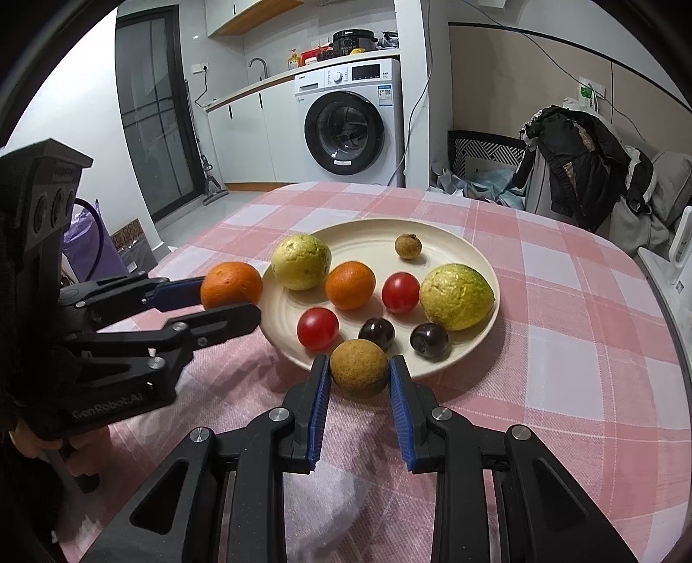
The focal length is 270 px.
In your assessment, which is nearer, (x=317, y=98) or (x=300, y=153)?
(x=317, y=98)

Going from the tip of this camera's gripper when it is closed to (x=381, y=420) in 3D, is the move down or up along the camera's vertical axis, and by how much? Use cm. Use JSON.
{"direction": "down", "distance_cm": 3.7}

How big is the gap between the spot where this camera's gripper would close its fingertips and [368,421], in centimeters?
4.4

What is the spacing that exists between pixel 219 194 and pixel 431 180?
77.73 inches

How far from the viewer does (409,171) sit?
1.26m

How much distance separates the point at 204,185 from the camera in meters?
2.08

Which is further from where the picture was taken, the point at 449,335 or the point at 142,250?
the point at 142,250

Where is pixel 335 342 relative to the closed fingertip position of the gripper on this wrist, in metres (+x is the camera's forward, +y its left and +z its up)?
(0.065, 0.018, 0.005)

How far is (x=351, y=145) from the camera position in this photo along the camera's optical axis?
1.35 meters

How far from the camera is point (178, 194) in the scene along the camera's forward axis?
6.212ft

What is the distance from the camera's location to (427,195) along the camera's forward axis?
406 mm

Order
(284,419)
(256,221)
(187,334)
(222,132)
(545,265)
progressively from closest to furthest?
1. (284,419)
2. (187,334)
3. (545,265)
4. (256,221)
5. (222,132)

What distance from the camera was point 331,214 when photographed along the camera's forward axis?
37.1 cm

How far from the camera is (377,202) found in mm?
392

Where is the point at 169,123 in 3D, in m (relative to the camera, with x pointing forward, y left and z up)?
(1.455, 1.636, 1.519)

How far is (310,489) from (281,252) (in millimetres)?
177

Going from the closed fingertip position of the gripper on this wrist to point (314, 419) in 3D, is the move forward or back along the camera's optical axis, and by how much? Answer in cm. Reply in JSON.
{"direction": "back", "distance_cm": 5.1}

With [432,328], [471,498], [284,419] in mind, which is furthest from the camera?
[432,328]

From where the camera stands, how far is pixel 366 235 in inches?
11.59

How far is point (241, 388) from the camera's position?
0.569 ft

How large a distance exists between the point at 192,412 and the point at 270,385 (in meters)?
0.07

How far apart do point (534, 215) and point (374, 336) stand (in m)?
0.37

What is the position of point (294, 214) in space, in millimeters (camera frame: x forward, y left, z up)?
(387, 99, 131)

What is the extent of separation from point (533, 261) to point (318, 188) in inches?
15.30

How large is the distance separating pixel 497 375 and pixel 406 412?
0.12 metres

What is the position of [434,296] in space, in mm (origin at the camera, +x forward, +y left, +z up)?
(174, -51, 2)

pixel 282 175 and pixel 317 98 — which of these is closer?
pixel 317 98
